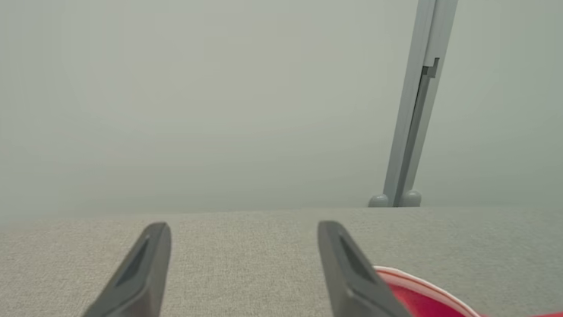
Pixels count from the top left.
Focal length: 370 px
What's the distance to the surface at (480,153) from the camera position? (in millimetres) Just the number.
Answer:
777
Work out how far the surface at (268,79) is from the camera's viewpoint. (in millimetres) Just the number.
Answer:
666
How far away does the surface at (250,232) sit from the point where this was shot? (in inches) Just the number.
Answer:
15.2
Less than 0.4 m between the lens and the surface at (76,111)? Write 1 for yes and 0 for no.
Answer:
0
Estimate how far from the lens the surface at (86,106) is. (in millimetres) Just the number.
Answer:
634
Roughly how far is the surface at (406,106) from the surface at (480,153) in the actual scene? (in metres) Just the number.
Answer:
0.198
